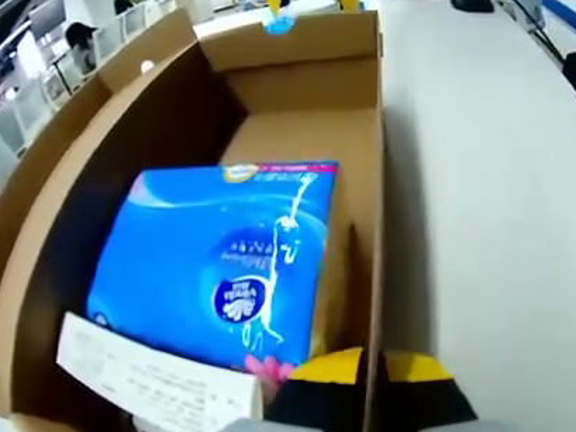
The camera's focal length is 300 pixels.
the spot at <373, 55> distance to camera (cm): 19.6
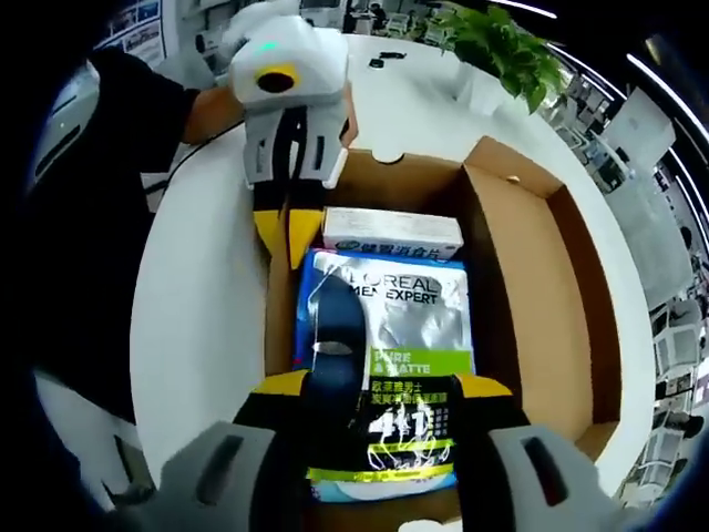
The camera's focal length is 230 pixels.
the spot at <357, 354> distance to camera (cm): 14.6
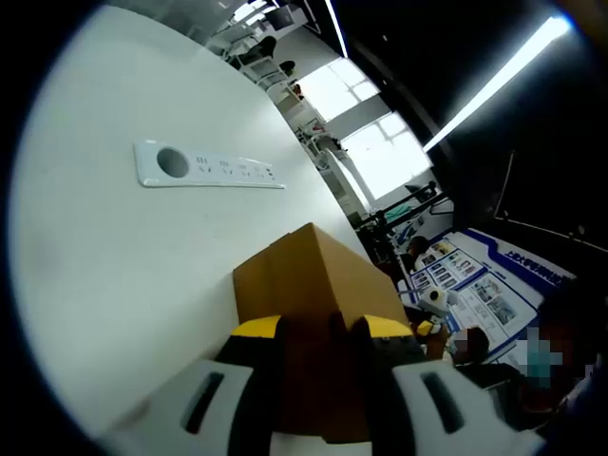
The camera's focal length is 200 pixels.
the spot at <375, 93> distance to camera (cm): 398.1
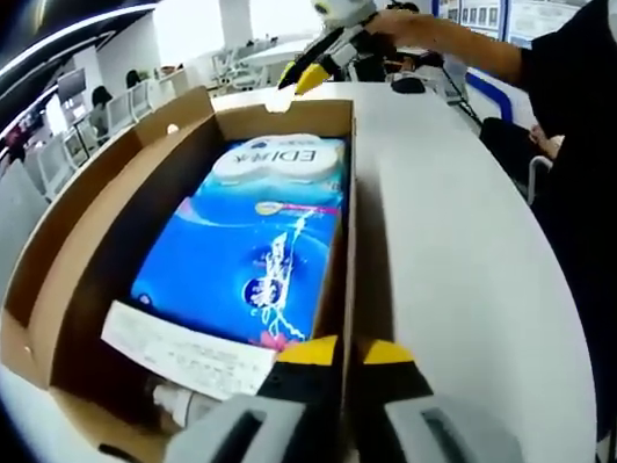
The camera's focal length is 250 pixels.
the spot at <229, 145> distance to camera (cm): 26.0
